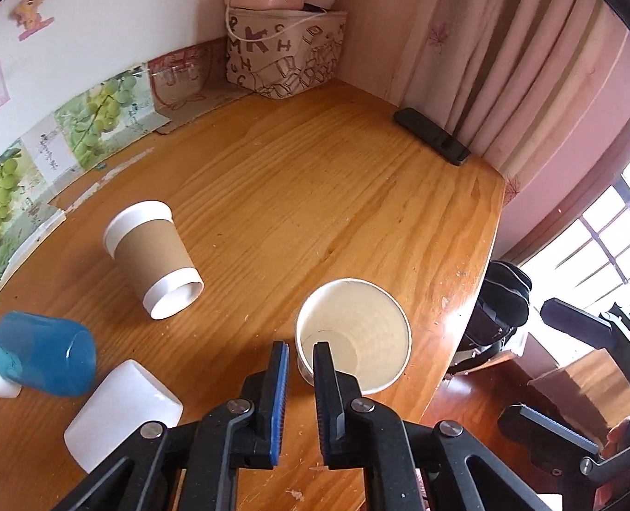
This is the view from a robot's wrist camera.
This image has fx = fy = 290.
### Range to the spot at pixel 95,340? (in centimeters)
approximately 19.6 centimeters

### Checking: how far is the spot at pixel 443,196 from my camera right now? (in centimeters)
approximately 37.3 centimeters

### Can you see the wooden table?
yes

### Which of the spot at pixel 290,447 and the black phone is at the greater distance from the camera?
the black phone

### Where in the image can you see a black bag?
501,312

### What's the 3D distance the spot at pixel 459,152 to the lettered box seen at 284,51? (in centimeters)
approximately 33.5 centimeters

